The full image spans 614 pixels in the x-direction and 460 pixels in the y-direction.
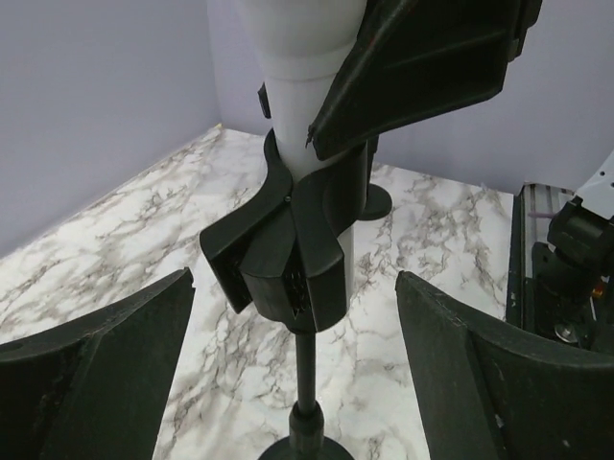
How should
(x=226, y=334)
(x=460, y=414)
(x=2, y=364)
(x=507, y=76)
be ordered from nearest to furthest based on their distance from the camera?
(x=2, y=364) < (x=460, y=414) < (x=226, y=334) < (x=507, y=76)

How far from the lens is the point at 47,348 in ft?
0.247

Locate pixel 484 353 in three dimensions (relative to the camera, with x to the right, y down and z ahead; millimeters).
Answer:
(36, 24, 76)

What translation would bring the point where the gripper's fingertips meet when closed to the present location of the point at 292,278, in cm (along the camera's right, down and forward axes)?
(0.0, -0.4, -1.9)

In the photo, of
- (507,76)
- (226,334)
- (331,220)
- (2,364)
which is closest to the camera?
(2,364)

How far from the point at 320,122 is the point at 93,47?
666 millimetres

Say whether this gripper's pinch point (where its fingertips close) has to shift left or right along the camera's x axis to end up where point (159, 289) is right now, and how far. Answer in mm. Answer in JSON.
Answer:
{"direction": "left", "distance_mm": 42}

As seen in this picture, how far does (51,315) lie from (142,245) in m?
0.159

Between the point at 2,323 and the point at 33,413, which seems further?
the point at 2,323

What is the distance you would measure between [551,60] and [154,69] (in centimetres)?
73.5

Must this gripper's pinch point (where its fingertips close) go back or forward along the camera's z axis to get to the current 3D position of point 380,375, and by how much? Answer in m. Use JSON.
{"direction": "forward", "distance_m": 0.285}

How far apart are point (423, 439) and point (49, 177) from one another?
2.175 ft

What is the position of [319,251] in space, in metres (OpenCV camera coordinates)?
(0.003, 0.006, 0.124)

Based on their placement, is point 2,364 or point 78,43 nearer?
point 2,364

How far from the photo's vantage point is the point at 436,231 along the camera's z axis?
0.647m

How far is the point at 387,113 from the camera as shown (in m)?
0.141

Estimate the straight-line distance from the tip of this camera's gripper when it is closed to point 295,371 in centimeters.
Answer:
31.9

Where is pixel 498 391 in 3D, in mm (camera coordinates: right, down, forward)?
(36, 30, 70)

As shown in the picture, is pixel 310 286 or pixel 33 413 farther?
pixel 310 286

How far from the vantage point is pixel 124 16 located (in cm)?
65.5

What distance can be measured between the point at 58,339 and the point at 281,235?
0.242ft

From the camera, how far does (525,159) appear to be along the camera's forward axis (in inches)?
29.39

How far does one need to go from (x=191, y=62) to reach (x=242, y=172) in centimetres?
28.8

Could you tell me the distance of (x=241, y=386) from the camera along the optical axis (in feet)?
1.375

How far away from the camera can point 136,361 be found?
0.103 meters

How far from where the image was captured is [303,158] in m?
0.150

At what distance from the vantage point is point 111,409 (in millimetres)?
90
